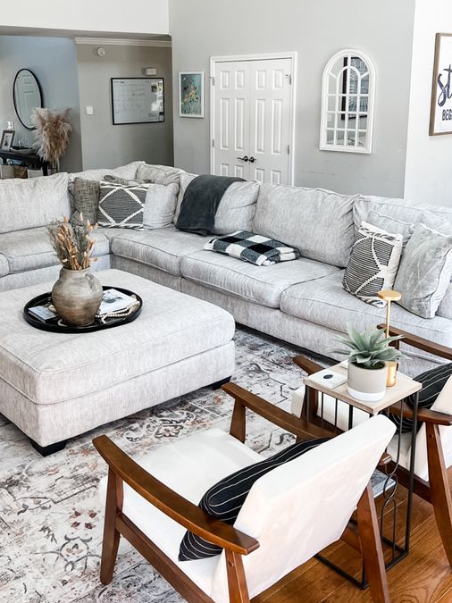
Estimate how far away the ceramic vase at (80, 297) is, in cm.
309.6
